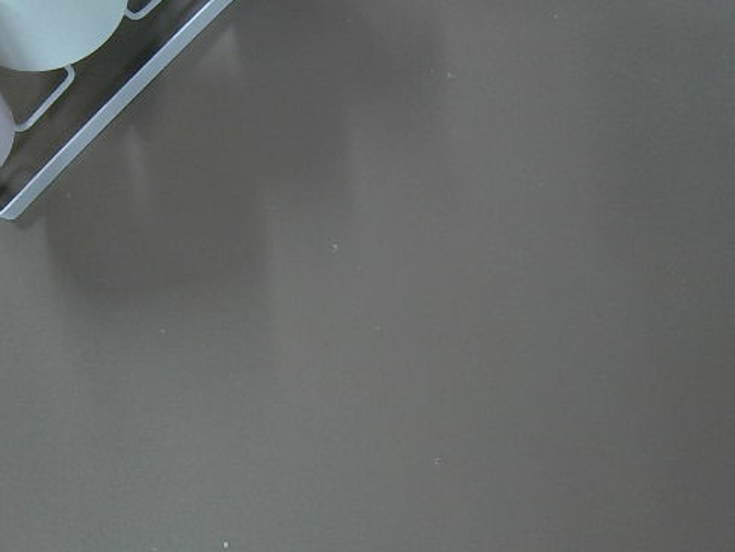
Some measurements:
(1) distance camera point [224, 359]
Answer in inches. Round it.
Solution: 15 inches.
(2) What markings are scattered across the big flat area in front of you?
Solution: Small pale specks
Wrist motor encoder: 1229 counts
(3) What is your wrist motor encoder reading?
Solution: 1229 counts
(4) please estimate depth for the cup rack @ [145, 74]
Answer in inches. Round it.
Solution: 15 inches.
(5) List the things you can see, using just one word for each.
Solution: Surface, rail, handles
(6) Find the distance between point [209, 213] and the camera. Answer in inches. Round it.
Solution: 15 inches.
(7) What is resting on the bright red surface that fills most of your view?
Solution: The surface is grey, not red.
